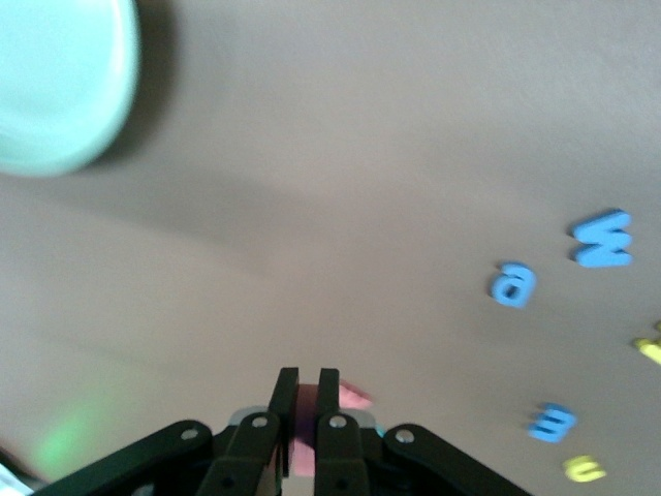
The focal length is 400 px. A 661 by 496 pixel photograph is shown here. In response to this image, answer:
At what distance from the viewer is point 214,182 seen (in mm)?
288

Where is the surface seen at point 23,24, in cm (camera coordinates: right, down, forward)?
(-19.5, -14.3, 25.0)

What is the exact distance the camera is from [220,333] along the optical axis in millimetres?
353

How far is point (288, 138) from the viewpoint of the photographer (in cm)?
26.6

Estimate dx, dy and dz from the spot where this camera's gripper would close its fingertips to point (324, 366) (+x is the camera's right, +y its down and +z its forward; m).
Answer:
(0.002, 0.038, 0.189)

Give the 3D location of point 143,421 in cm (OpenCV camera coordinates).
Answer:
(-20.4, 18.0, 42.4)

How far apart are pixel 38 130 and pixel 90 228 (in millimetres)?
80

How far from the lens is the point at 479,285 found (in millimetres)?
297

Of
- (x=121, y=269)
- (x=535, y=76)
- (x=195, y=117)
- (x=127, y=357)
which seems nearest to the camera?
(x=535, y=76)

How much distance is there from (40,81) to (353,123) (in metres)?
0.21

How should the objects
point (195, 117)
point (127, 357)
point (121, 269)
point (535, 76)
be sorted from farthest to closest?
point (127, 357) > point (121, 269) > point (195, 117) > point (535, 76)

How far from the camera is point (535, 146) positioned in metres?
0.25

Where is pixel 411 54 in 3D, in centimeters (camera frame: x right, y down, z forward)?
(4.6, -11.7, 23.4)

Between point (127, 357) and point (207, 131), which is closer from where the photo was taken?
point (207, 131)

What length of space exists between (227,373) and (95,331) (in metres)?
0.13

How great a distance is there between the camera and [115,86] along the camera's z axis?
25.1cm

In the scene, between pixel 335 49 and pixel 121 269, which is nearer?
pixel 335 49

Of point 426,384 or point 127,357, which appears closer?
point 426,384

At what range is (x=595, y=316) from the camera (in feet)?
0.97

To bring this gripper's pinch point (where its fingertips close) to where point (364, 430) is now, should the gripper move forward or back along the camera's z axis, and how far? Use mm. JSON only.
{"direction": "back", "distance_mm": 43}

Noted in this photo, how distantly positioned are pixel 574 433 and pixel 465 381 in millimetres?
112

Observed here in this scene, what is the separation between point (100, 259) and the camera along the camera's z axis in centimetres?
33.5

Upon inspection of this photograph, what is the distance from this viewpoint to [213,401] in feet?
1.29

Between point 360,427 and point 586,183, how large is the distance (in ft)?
0.73

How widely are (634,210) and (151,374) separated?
42.3 cm

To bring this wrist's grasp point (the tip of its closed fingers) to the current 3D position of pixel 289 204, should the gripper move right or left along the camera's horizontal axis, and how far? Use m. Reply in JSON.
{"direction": "left", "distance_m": 0.021}

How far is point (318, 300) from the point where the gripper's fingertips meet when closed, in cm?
16.0
